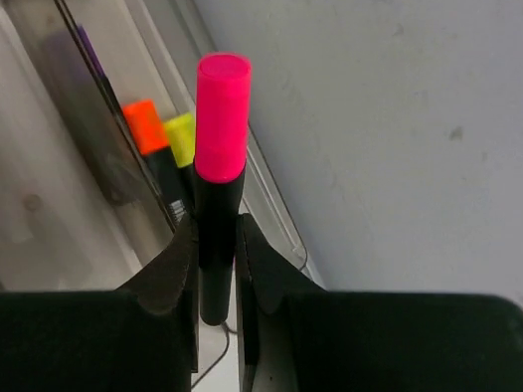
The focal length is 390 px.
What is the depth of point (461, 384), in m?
0.029
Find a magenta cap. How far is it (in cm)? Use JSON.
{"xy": [224, 73], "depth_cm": 9.3}
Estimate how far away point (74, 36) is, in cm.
18.1
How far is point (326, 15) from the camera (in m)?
0.277
